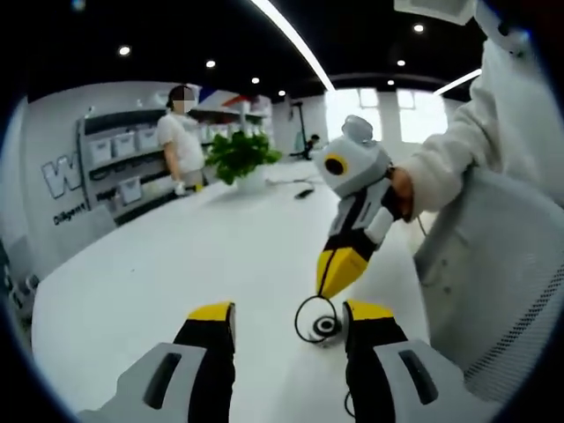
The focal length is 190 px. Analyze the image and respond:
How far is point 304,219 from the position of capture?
512mm

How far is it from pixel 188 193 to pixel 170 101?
0.84 meters

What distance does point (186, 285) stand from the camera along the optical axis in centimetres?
29.7

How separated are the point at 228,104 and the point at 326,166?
12.483 ft

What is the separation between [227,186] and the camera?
1144 mm

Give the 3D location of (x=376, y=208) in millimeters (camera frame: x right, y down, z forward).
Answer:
(86, -8, 164)

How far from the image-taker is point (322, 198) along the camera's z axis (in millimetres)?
661

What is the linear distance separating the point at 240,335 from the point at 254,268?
14.6 centimetres

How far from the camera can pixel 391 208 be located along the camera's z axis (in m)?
0.17

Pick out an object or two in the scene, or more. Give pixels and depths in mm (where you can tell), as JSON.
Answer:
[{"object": "person", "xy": [181, 132], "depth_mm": 1122}, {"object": "ring", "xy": [296, 316]}]

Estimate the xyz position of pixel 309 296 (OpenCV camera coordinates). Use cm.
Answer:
(3.4, 11.5, 25.3)

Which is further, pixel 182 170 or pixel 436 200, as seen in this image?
pixel 182 170

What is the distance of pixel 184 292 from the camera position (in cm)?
27.9

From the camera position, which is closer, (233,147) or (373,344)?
(373,344)

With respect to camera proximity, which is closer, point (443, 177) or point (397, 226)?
point (443, 177)

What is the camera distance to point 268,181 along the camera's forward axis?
106.0cm

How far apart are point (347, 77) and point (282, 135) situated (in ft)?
7.41

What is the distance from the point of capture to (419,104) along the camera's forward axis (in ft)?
10.74
